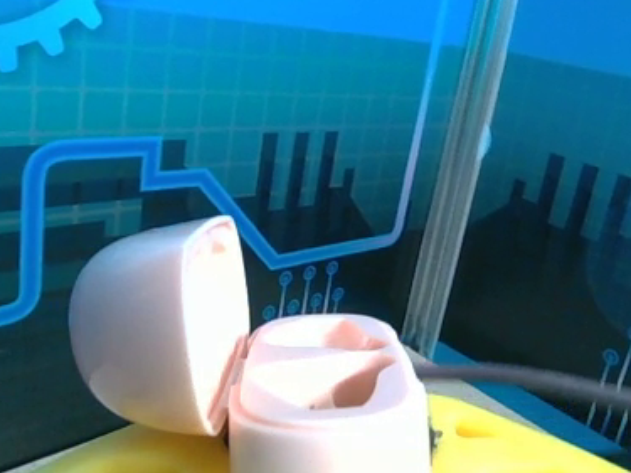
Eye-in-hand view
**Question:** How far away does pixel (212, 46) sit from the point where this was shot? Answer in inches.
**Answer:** 22.7 inches, roughly.

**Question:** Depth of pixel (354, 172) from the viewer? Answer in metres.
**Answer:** Its depth is about 0.764 metres.

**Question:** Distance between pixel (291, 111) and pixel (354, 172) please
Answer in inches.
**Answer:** I'd say 5.1 inches.

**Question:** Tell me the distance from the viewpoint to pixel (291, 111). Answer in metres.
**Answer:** Somewhere near 0.667 metres.

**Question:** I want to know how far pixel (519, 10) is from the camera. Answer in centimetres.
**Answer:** 78.8 centimetres, roughly.

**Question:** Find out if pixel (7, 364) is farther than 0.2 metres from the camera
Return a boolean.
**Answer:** true

